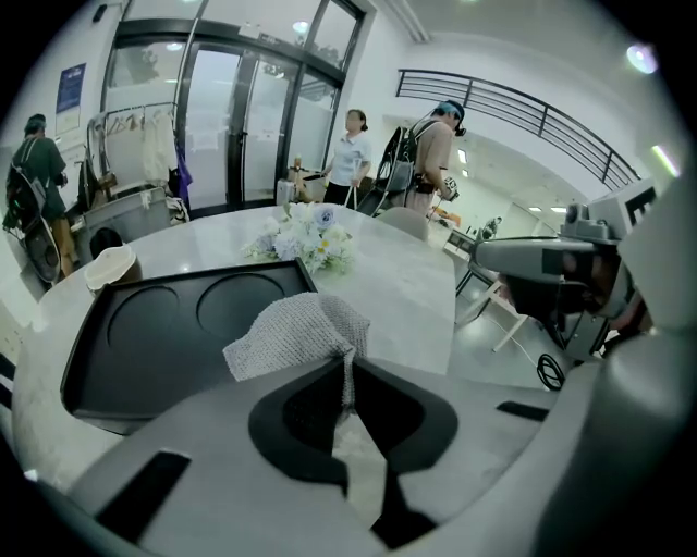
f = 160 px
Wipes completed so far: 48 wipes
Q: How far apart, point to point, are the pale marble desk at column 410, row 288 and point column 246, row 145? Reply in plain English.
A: Going straight from the pale marble desk at column 410, row 288 to point column 246, row 145 covers 292 cm.
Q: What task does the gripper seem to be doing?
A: Handling a grey cloth
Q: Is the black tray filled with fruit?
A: No, there is no fruit in the tray.
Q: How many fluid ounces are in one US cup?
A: There are 8 US fluid ounces in one US cup.
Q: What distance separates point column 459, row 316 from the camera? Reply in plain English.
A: Point column 459, row 316 appears at a camera distance of 151 cm.
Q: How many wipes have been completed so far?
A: 48 wipes have been completed so far.
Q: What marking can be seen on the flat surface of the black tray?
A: It has round, ring-shaped outlines on it.
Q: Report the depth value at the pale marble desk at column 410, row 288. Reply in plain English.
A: From the lens, the pale marble desk at column 410, row 288 is about 34 cm away.
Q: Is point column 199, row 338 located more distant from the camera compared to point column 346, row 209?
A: no
